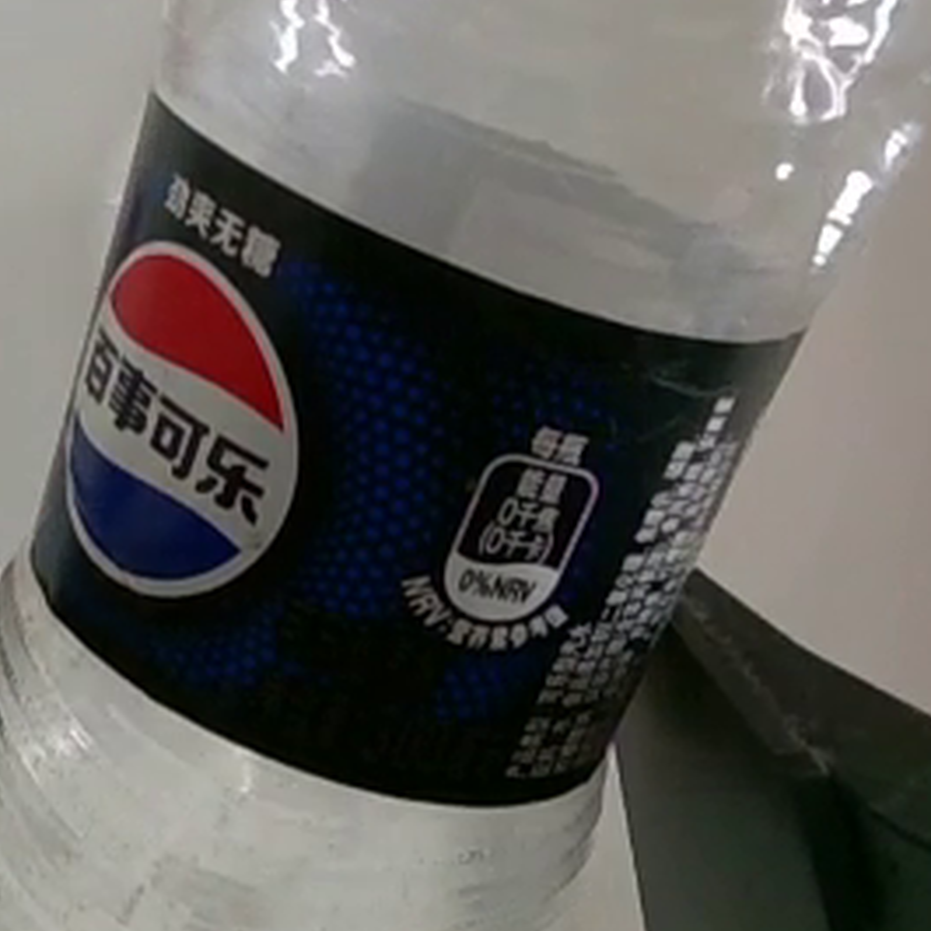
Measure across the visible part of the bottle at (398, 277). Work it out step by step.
Physical size ≈ 4.8 cm
Endpoints: (139, 161), (746, 433)
Size in the image = √((746 − 139)² + (433 − 161)²) = 665 px
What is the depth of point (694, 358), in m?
0.090
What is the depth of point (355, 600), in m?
0.095
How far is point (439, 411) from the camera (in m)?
0.089
